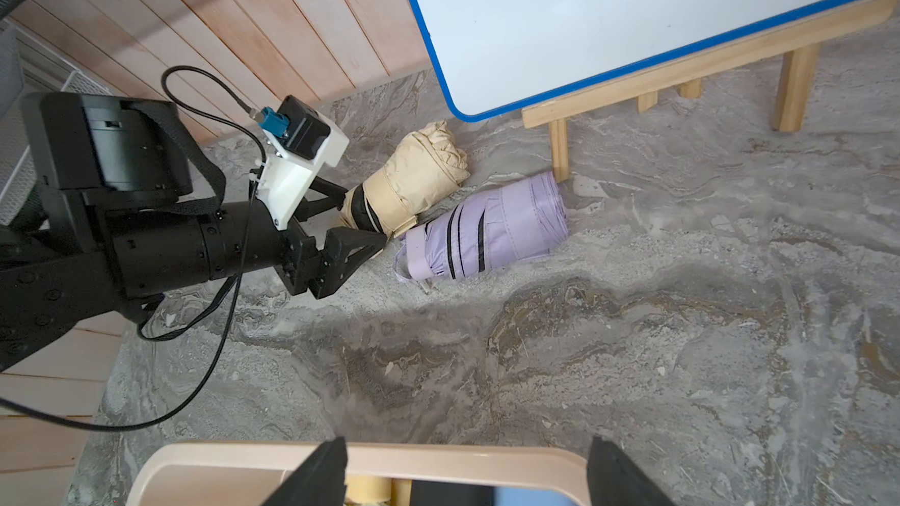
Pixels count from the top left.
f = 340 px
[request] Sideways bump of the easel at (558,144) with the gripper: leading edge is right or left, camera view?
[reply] right
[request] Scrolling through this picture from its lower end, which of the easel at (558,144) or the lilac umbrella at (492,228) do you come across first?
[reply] the lilac umbrella
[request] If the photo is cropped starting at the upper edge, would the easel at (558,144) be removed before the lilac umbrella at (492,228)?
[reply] yes
